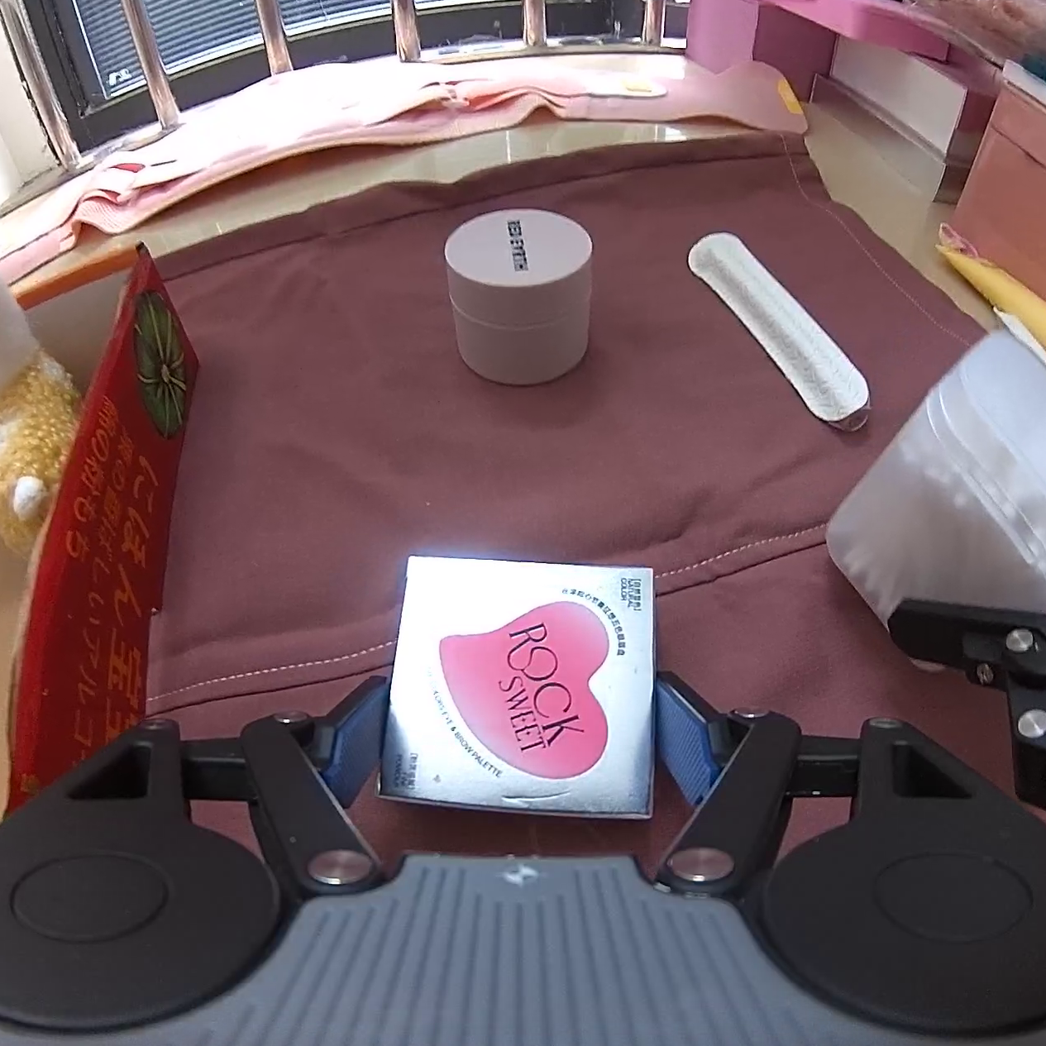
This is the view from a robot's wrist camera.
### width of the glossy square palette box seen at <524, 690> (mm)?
Somewhere near 62 millimeters.

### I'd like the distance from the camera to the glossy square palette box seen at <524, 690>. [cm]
Estimated at 14.2 centimeters.

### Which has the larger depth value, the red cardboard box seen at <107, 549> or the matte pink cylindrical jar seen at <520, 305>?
The matte pink cylindrical jar, I'd say.

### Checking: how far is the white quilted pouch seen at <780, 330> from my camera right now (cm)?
I'd estimate 24.2 centimeters.

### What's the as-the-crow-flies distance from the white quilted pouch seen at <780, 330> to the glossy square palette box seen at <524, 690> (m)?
It's about 0.195 meters.

